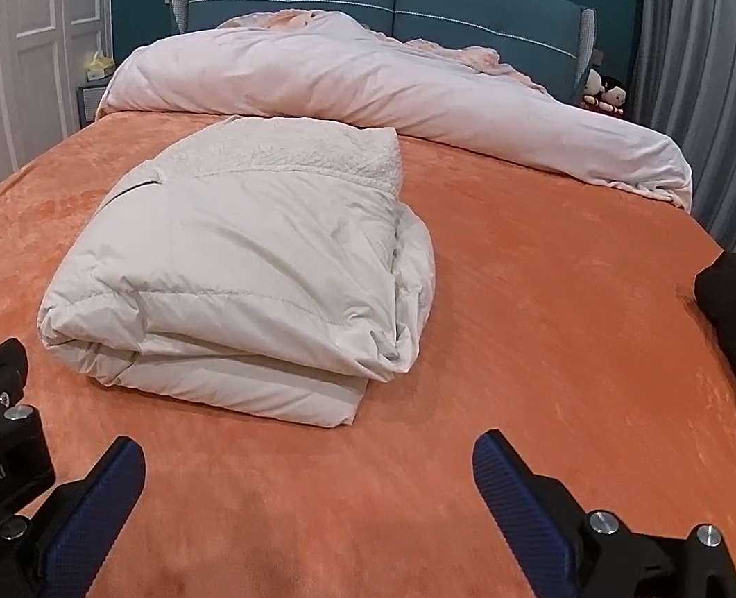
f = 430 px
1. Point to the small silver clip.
can't see any small silver clip
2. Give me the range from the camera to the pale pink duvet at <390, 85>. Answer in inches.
36.0
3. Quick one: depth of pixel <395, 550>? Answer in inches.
9.3
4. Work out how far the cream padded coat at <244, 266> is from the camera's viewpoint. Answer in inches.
10.3
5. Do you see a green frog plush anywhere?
no
